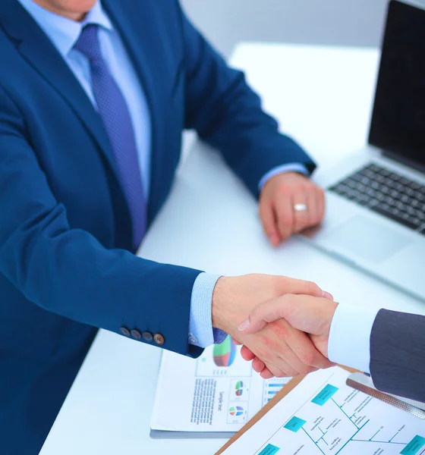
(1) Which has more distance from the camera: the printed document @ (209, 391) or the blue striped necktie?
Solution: the blue striped necktie
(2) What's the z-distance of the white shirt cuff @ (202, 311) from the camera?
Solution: 1.29 m
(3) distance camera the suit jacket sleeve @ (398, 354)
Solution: 1.20 m
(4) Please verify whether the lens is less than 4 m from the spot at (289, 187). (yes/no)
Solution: yes
